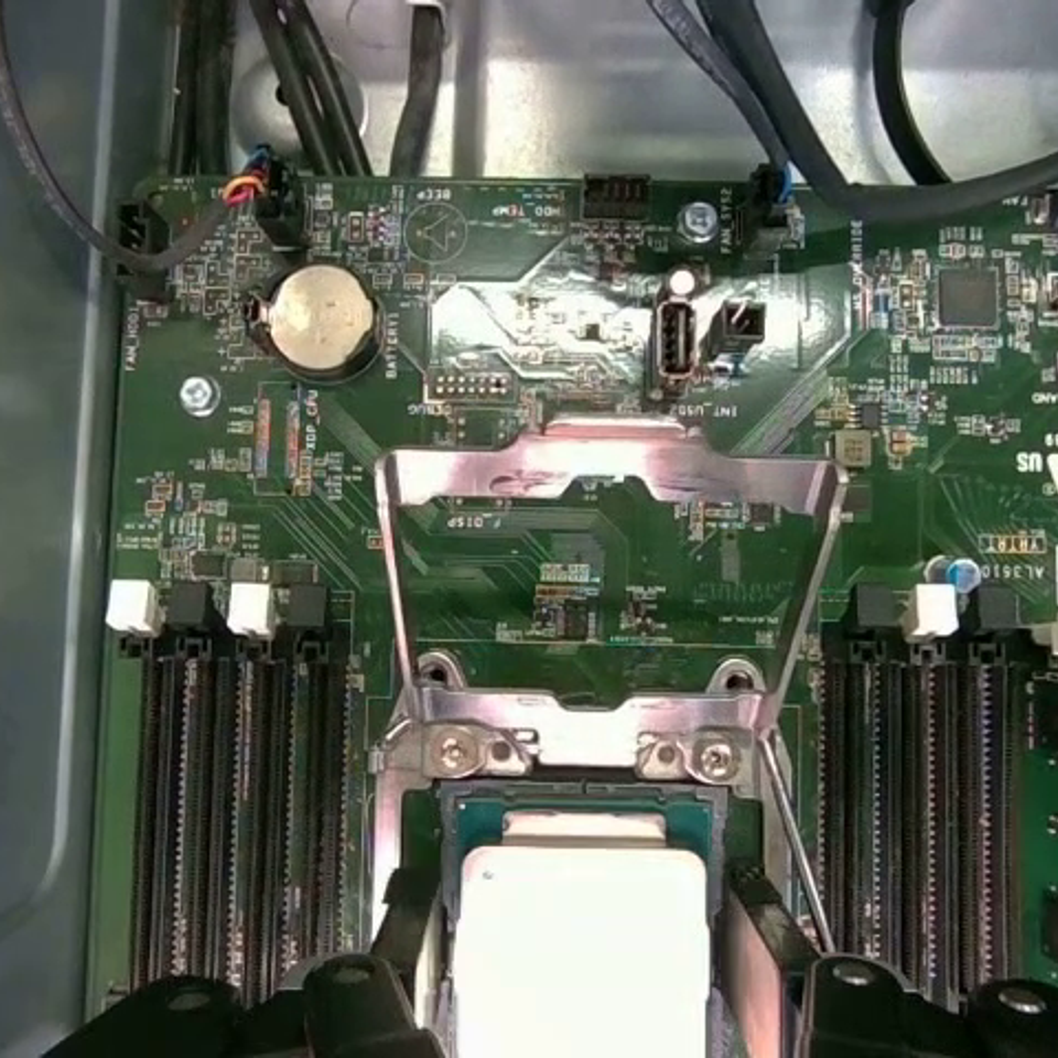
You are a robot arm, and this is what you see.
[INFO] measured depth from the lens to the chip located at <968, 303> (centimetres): 16.6
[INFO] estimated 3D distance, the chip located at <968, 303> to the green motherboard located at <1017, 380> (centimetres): 1.7
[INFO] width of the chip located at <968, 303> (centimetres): 1.1
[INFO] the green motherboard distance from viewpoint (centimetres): 16.5
